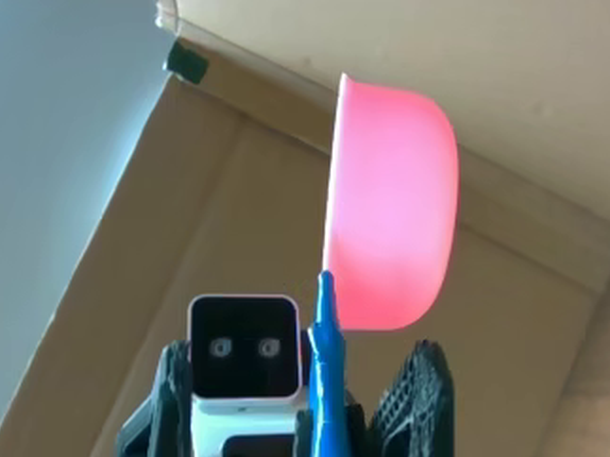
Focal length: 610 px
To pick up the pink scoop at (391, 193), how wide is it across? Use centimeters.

The pink scoop at (391, 193) has a width of 3.2 cm.

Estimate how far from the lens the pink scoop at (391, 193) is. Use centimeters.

Along the camera's viewing axis, the pink scoop at (391, 193) is 14.7 cm out.

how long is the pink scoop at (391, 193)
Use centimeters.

The span of the pink scoop at (391, 193) along its longest direction is 5.9 cm.

